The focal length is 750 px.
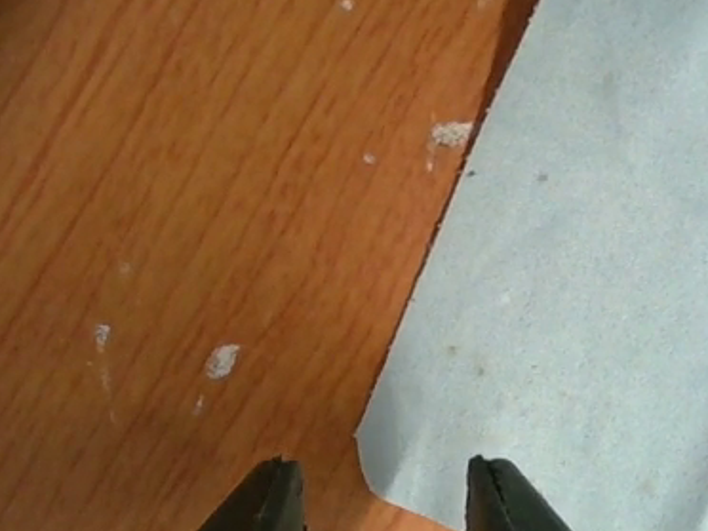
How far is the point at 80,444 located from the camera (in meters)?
0.115

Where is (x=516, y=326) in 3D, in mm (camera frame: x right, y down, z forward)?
(25, 9, 114)

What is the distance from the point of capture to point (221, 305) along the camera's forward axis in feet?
0.369

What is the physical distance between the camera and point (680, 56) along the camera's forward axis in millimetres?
109

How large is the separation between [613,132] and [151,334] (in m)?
0.076

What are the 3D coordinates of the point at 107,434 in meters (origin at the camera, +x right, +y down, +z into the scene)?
(-0.037, 0.026, 0.115)

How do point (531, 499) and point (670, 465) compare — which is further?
point (670, 465)

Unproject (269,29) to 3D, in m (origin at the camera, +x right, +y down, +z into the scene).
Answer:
(-0.012, -0.034, 0.107)

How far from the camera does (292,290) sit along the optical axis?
112mm

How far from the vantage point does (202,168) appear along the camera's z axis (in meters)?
0.109

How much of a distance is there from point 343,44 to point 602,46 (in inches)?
1.52

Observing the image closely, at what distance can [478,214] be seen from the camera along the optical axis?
0.112m

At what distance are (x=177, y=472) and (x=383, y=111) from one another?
6.3cm

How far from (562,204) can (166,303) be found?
6.1 cm

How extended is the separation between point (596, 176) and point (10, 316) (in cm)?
9.0

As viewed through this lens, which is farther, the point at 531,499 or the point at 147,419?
the point at 147,419

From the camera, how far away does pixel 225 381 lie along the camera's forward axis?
0.114 meters

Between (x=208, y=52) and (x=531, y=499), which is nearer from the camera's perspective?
(x=531, y=499)

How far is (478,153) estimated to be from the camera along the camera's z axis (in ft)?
0.361

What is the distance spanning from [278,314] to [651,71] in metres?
0.067

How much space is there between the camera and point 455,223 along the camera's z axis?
4.40 inches
